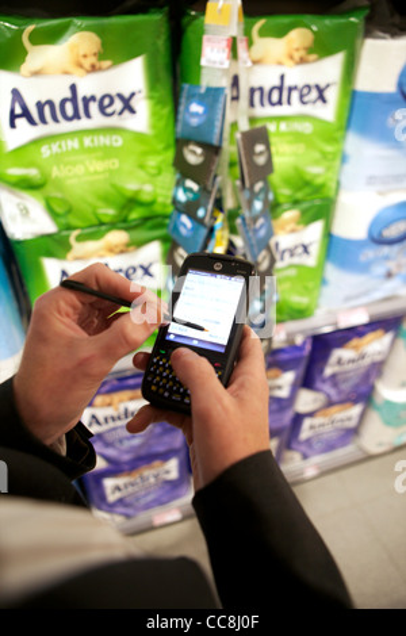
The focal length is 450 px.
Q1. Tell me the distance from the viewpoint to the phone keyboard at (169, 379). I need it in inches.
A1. 13.0 in

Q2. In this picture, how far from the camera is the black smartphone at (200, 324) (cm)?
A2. 34.2 cm

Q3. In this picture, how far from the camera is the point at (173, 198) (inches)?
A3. 15.4 in

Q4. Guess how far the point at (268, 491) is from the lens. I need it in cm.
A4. 22.4 cm

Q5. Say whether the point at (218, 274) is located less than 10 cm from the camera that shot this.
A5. No

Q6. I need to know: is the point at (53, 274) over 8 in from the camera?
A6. Yes

